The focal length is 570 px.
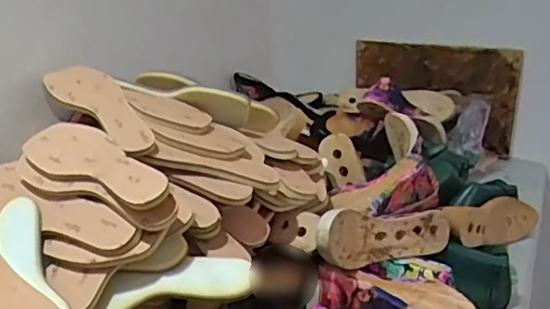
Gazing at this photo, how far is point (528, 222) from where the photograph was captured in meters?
1.04

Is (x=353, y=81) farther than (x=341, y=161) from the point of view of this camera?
Yes

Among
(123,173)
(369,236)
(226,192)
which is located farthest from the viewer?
(369,236)

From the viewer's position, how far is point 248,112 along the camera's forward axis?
0.88 metres

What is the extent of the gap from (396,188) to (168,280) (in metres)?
0.41

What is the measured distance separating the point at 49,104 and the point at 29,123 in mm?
44

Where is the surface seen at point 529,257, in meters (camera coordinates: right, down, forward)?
(0.474, 0.192, 1.069)

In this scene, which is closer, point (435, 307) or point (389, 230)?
point (435, 307)

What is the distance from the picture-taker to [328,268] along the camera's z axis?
794mm

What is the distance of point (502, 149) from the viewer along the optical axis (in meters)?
1.34

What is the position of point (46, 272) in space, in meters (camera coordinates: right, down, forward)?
(-0.263, 0.136, 0.660)

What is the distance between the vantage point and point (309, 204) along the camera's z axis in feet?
2.72

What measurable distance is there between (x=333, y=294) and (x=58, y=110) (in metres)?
0.51

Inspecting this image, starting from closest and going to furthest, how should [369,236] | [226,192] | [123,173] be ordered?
[123,173] < [226,192] < [369,236]

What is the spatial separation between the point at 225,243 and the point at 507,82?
908 millimetres

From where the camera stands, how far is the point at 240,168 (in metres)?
0.77

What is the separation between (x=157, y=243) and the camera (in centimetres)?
63.1

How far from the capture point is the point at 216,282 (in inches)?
25.30

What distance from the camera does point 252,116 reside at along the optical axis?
0.89 meters

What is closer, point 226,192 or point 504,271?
point 226,192

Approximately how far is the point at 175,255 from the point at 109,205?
98 mm

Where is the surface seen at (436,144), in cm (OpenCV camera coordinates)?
(33.6, -2.1, 119.3)

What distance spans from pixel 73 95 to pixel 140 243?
0.955 feet
